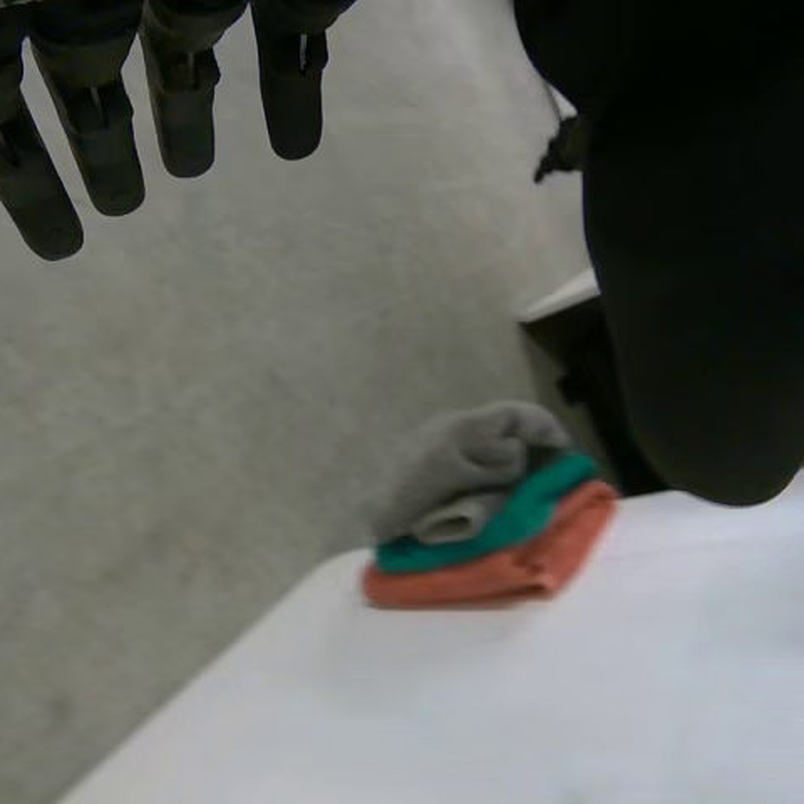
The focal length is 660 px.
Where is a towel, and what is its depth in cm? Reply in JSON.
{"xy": [530, 506], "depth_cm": 58.6}
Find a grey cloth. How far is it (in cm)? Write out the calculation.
Pixel: (463, 461)
Edge pixels: (386, 540), (527, 404)
Size in pixels = √((527 - 386)² + (540 - 404)²) = 196 px
True size ≈ 19.2 cm
Distance from the camera = focal length · true size / size in pixels = 660 · 19.2 / 196 = 64.7 cm
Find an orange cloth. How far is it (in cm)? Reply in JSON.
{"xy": [540, 565], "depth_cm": 58.4}
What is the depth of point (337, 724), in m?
0.54
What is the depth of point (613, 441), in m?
1.78
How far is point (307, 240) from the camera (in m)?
1.16
